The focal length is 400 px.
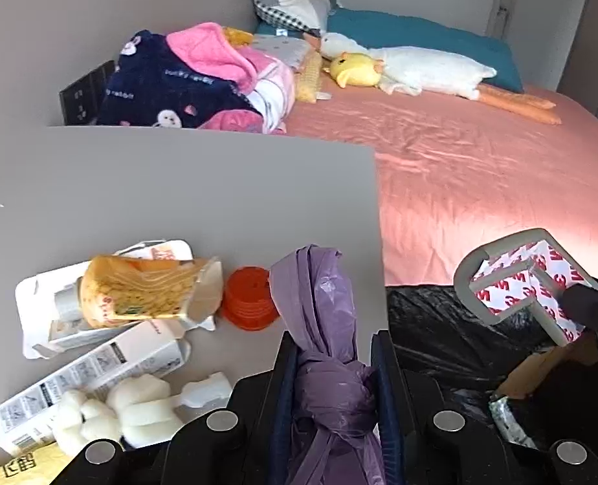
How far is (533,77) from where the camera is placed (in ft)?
11.49

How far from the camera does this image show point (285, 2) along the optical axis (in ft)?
5.31

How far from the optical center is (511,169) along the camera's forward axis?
1097 millimetres

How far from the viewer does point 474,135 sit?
125.7cm

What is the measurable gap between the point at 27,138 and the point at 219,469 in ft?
1.95

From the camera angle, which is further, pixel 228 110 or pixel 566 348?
pixel 228 110

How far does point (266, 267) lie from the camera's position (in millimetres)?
326

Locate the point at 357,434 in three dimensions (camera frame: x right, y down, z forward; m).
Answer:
(0.015, 0.053, 0.101)

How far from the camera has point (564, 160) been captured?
1.20 meters

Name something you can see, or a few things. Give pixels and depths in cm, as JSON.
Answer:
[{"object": "white carton", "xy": [91, 379], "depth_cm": 20.8}, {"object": "orange cap", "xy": [250, 297], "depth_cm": 26.1}, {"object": "yellow snack wrapper", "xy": [143, 287], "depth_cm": 24.2}, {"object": "purple plastic bag", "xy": [337, 466], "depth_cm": 10.9}, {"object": "grey desk", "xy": [143, 193], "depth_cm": 39.2}]

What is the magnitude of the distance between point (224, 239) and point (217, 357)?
0.391 feet

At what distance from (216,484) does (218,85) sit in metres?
0.64

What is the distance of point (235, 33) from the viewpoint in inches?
36.61

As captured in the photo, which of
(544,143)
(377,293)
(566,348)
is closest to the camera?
(377,293)

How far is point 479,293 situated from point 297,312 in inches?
4.27

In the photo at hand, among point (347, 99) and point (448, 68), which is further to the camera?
point (448, 68)

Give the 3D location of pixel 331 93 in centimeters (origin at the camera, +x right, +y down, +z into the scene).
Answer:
(10.8, -54.2, 138.2)

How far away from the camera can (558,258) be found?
0.550ft
